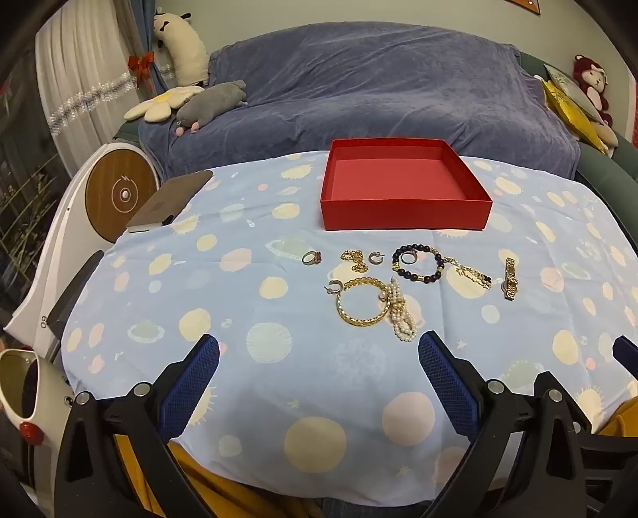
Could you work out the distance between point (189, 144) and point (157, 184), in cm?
27.8
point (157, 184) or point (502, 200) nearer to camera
point (502, 200)
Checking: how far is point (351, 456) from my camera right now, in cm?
15.8
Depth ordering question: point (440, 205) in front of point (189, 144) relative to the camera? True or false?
true
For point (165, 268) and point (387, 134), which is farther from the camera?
point (387, 134)
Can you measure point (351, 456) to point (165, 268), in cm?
36.2
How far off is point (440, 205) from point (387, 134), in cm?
69.4
